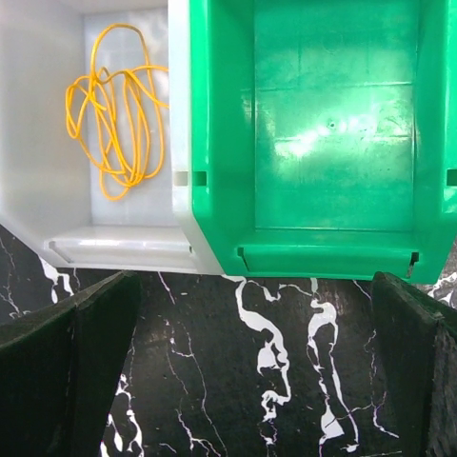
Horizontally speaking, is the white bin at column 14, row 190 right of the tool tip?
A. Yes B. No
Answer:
B. No
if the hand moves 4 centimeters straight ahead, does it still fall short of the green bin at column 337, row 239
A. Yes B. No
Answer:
A. Yes
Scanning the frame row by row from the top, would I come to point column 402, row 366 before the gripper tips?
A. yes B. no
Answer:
B. no
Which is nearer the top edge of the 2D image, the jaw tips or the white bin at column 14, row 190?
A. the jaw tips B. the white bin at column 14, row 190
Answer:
B. the white bin at column 14, row 190
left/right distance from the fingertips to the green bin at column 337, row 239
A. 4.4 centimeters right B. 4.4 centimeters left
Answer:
A. 4.4 centimeters right
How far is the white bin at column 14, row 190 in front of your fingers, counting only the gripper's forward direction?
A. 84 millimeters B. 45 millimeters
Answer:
A. 84 millimeters
